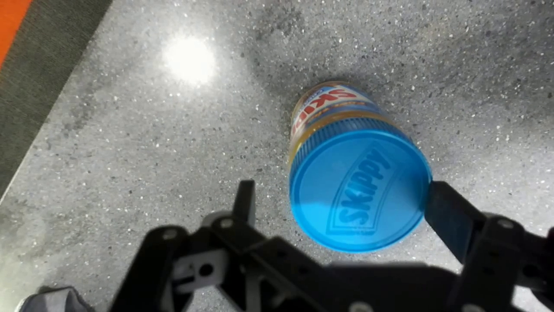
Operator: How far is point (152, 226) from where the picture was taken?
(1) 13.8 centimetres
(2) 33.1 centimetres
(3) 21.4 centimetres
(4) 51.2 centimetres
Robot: 2
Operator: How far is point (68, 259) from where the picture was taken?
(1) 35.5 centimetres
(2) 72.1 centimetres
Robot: 1
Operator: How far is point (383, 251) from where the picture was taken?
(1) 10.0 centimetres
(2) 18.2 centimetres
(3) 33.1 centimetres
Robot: 3
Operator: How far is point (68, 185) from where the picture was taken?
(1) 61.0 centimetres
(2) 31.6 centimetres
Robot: 2
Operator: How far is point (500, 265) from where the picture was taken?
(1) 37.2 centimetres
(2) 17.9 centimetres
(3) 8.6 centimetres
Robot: 3
